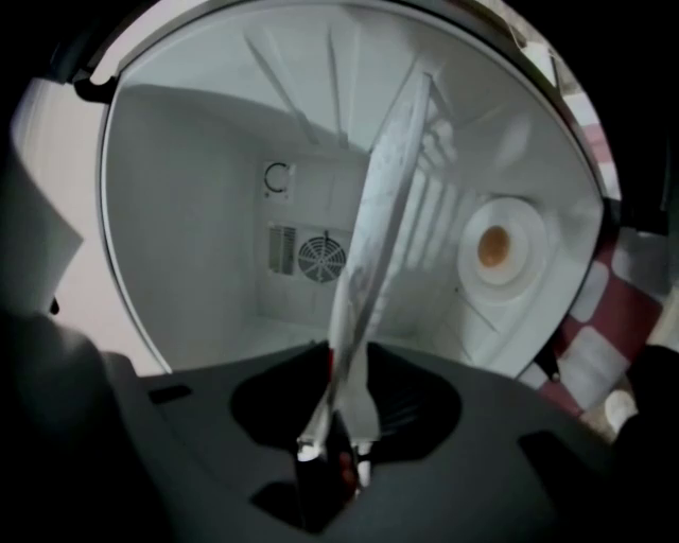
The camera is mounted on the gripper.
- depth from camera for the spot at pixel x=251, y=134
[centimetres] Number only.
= 14.2
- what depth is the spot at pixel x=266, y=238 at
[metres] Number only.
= 0.254
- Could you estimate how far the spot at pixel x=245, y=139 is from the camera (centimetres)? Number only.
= 15.1
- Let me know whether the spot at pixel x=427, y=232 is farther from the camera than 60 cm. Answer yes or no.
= No.
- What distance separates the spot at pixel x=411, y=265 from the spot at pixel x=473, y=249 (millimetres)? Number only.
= 107
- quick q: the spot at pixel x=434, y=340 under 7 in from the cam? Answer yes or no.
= No.
